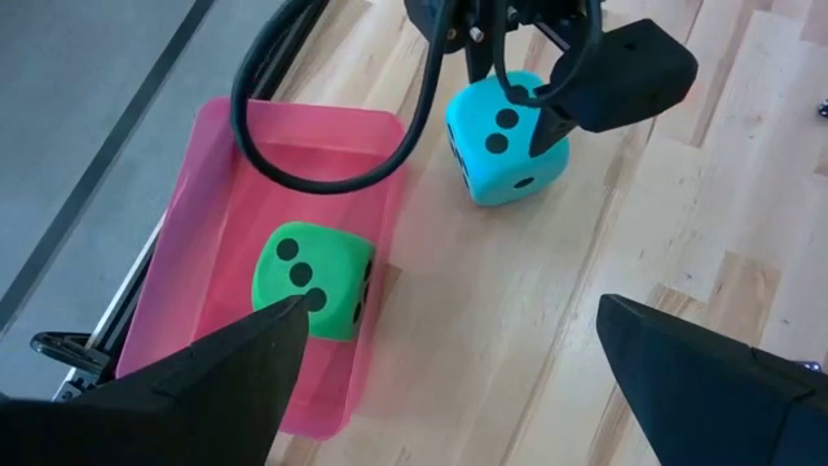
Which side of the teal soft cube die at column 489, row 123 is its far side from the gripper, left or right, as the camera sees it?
Right.

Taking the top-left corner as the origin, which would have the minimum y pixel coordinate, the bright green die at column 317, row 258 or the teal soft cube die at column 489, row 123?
The teal soft cube die.

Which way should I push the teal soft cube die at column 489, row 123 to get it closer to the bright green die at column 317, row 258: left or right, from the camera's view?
Left.

